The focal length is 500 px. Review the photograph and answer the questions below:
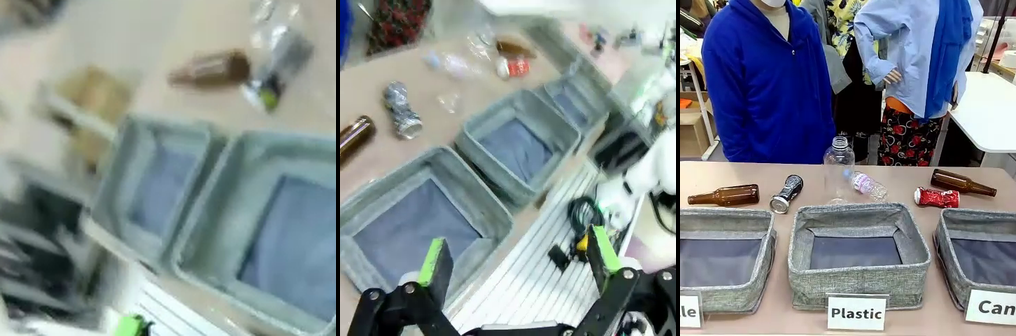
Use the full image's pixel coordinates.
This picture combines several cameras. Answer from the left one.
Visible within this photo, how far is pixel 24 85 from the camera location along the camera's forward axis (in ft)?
7.524

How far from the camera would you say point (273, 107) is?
776 mm

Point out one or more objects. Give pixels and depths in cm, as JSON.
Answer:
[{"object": "dark can", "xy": [276, 73], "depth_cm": 77.0}]

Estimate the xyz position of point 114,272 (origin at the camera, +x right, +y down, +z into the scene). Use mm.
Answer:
(-271, 502, 2419)

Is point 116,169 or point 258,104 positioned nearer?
point 258,104

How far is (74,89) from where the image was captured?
110.35 inches

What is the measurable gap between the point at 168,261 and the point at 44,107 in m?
2.119

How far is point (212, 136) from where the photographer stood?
2.452 feet

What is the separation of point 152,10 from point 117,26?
419 millimetres

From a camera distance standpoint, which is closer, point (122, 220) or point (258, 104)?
point (258, 104)

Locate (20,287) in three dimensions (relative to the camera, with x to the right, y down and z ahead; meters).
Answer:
(-0.773, 0.586, 2.447)

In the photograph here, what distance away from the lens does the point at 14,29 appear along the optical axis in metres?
4.923

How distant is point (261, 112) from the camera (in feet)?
2.619

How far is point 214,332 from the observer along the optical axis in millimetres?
889

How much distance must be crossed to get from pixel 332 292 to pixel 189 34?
67.7cm

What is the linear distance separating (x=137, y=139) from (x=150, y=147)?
0.031 meters

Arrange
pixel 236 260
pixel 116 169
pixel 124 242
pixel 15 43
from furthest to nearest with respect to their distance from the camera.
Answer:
pixel 15 43 > pixel 116 169 > pixel 124 242 > pixel 236 260

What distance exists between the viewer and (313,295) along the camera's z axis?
1.917ft
